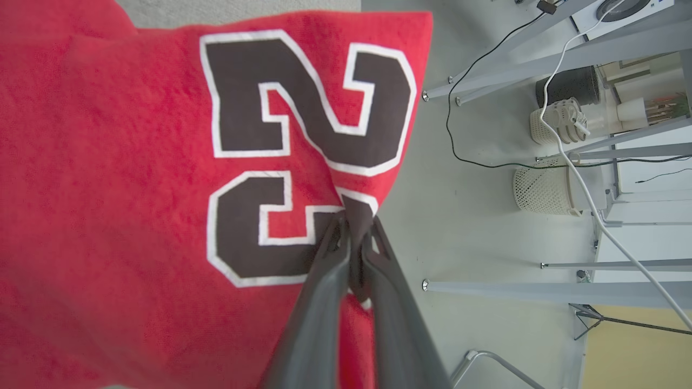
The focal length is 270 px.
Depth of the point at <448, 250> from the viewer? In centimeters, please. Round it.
105
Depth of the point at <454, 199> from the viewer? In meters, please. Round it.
1.10
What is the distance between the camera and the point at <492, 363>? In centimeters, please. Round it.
112
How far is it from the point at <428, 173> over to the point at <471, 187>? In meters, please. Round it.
0.29
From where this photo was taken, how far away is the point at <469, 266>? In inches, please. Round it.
44
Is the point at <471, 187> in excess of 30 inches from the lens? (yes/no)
yes
